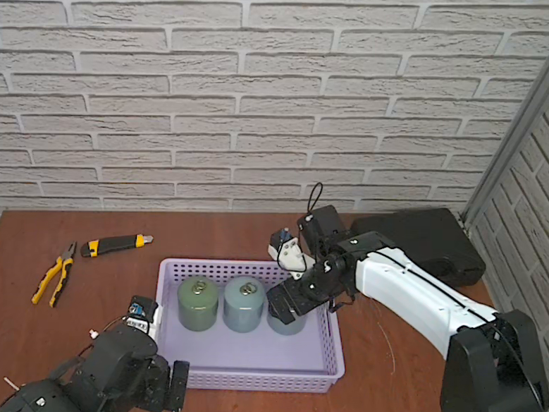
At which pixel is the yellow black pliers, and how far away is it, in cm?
(60, 269), 109.9 cm
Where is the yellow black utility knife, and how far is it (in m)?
(91, 250), 1.139 m
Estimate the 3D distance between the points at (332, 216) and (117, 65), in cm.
51.6
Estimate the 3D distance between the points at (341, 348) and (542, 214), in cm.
50.6
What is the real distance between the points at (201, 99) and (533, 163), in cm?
69.1
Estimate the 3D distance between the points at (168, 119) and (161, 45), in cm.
16.4
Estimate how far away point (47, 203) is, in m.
1.248
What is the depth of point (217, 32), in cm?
92.6
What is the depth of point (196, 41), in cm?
93.9
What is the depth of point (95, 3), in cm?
89.3
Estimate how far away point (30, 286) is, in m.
1.090
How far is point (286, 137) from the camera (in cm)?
111.4
